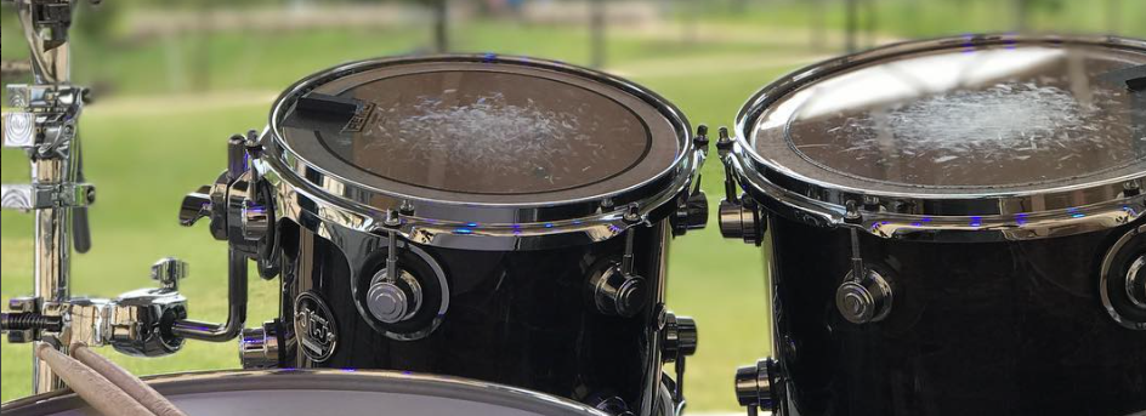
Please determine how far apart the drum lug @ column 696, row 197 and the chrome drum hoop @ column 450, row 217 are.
0.6 ft
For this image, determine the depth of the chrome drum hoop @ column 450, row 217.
4.0 ft
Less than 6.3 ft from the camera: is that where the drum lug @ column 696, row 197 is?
yes
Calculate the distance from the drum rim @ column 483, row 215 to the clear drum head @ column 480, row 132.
0.4 ft
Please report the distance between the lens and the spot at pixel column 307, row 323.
4.3 ft
